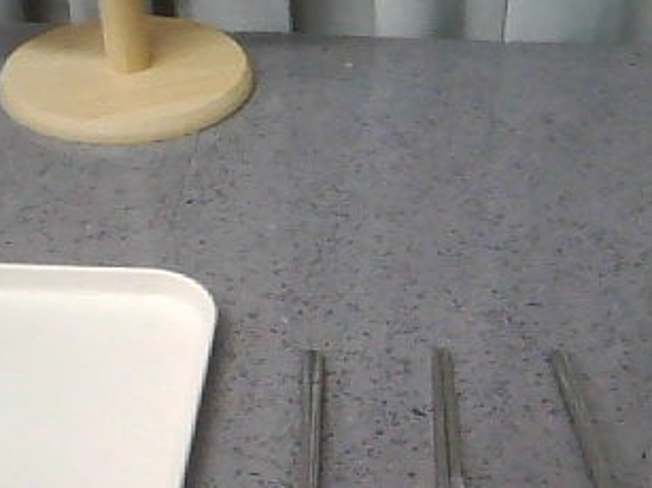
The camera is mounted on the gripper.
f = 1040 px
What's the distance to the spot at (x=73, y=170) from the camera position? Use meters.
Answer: roughly 0.565 m
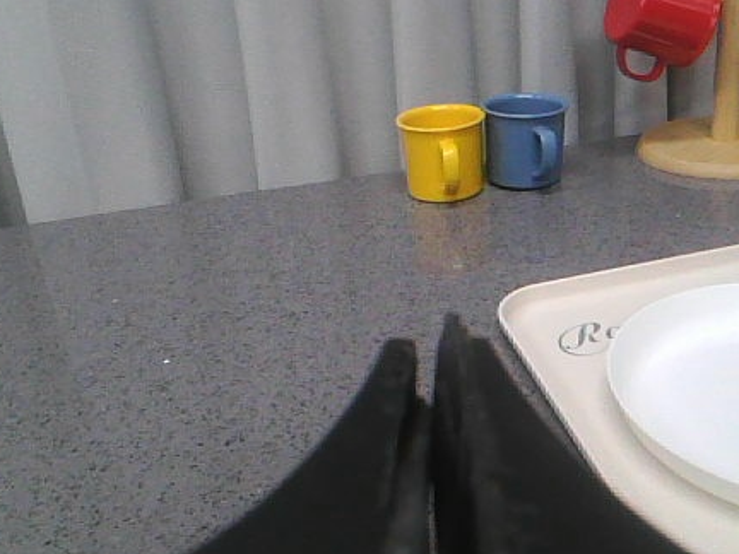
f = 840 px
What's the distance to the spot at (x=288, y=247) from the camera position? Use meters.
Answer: roughly 0.669 m
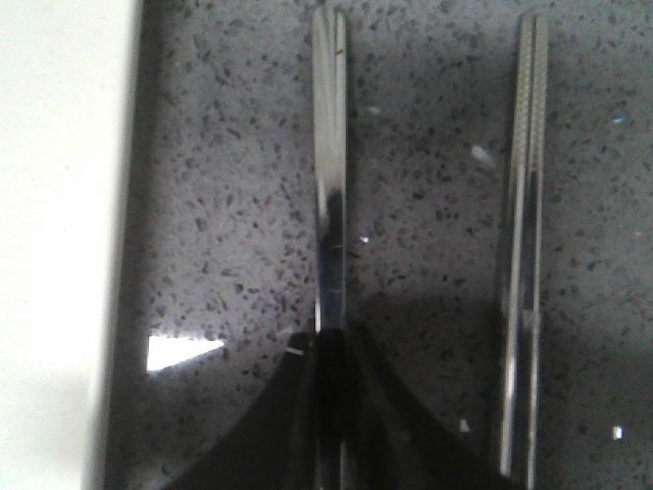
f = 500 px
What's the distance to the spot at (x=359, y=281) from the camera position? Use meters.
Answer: roughly 0.129 m
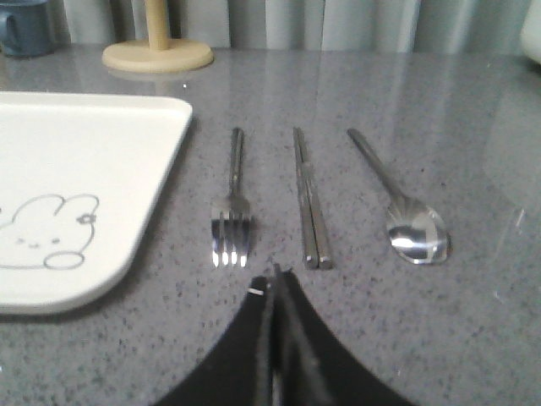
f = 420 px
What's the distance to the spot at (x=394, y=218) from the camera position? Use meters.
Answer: roughly 0.264 m
